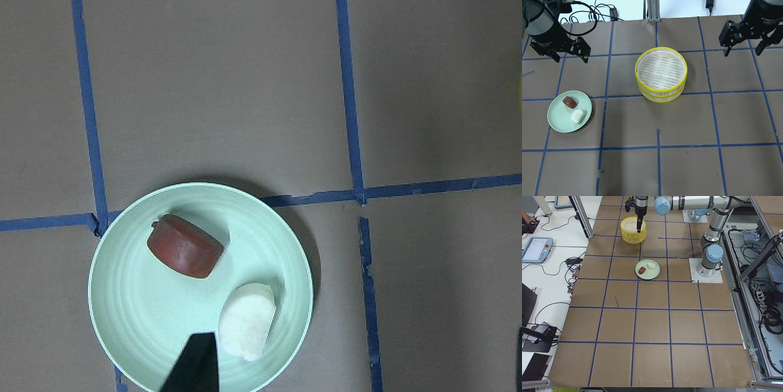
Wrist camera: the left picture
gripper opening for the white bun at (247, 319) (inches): 1.7
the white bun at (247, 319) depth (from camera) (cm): 42.0
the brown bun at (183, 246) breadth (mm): 39
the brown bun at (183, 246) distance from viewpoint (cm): 41.5
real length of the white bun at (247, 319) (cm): 6.4
